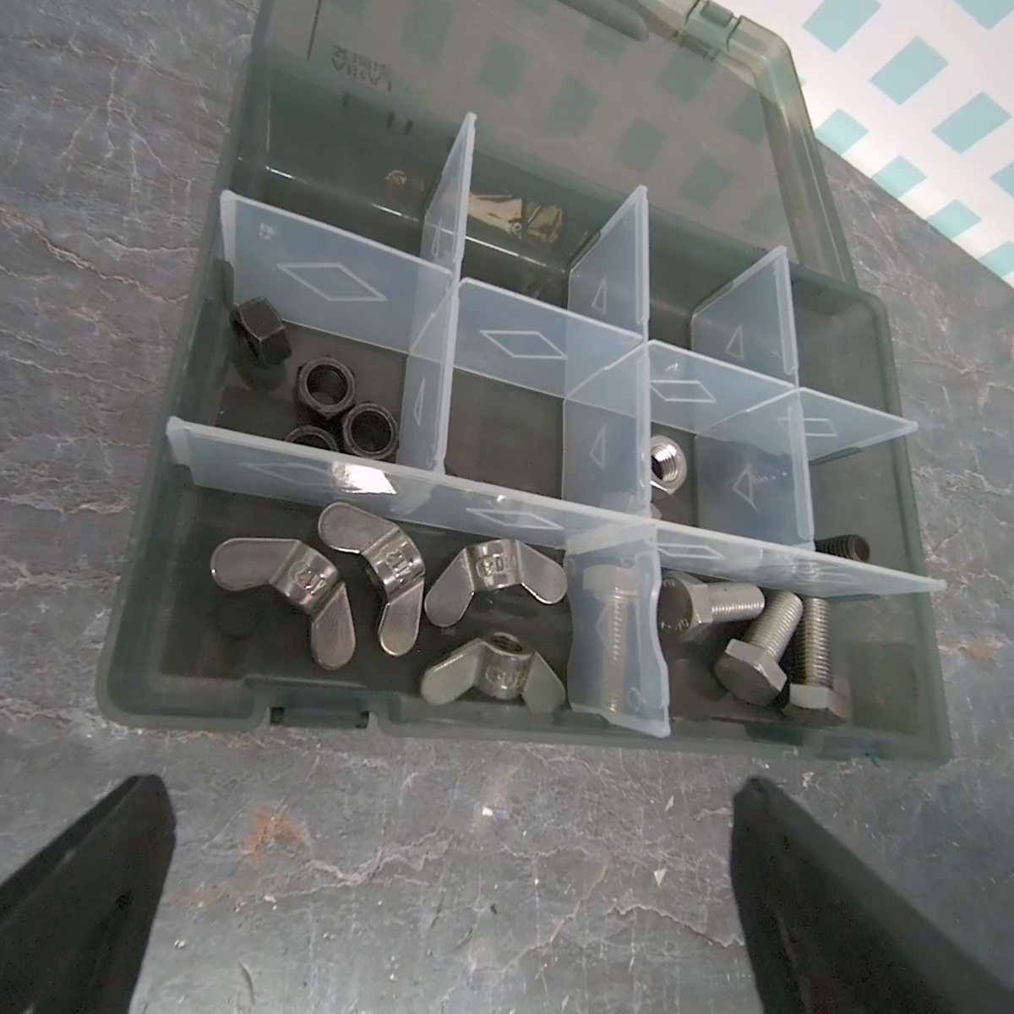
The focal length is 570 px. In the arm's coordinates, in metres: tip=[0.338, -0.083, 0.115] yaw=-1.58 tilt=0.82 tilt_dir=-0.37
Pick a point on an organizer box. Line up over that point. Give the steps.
Organizer box: at (586, 732)
Where the gripper would land: (324, 742)
Offset right in the picture ≈ 0.069 m
Offset up in the picture ≈ 0.005 m
Picture right, in the arm's axes = (cos(yaw), sin(yaw)) = (cos(-1.58), sin(-1.58)) = (-0.009, -1.000)
Picture up, in the arm's axes = (-sin(yaw), cos(yaw)) = (1.000, -0.009)
Move = offset right · picture right + offset up · picture up = 0.069 · (-0.009, -1.000) + 0.005 · (1.000, -0.009) = (0.004, -0.069) m
New position = tip + move = (0.338, -0.083) + (0.004, -0.069) = (0.342, -0.152) m
Length of the move = √(0.004² + (-0.069)²) = 0.069 m
Lined up before moving (within 0.02 m)? 0.069 ≥ 0.02, so no
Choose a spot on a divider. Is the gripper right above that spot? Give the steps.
Divider: at (617, 631)
Where the gripper would land: (324, 742)
Offset right in the picture ≈ 0.090 m
Offset up in the picture ≈ 0.033 m
Picture right, in the arm's axes = (cos(yaw), sin(yaw)) = (cos(-1.58), sin(-1.58)) = (-0.009, -1.000)
Picture up, in the arm's axes = (-sin(yaw), cos(yaw)) = (1.000, -0.009)
Move = offset right · picture right + offset up · picture up = 0.090 · (-0.009, -1.000) + 0.033 · (1.000, -0.009) = (0.032, -0.090) m
New position = tip + move = (0.338, -0.083) + (0.032, -0.090) = (0.370, -0.173) m
Length of the move = √(0.032² + (-0.090)²) = 0.096 m
Lined up (within 0.02 m)? 0.096 ≥ 0.02, so no
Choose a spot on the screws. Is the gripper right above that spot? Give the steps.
Screws: at (764, 642)
Where the gripper would land: (324, 742)
Offset right in the picture ≈ 0.179 m
Offset up in the picture ≈ 0.031 m
Picture right, in the arm's axes = (cos(yaw), sin(yaw)) = (cos(-1.58), sin(-1.58)) = (-0.009, -1.000)
Picture up, in the arm's axes = (-sin(yaw), cos(yaw)) = (1.000, -0.009)
Move = offset right · picture right + offset up · picture up = 0.179 · (-0.009, -1.000) + 0.031 · (1.000, -0.009) = (0.029, -0.179) m
New position = tip + move = (0.338, -0.083) + (0.029, -0.179) = (0.367, -0.262) m
Length of the move = √(0.029² + (-0.179)²) = 0.181 m
Lined up (within 0.02 m)? 0.181 ≥ 0.02, so no
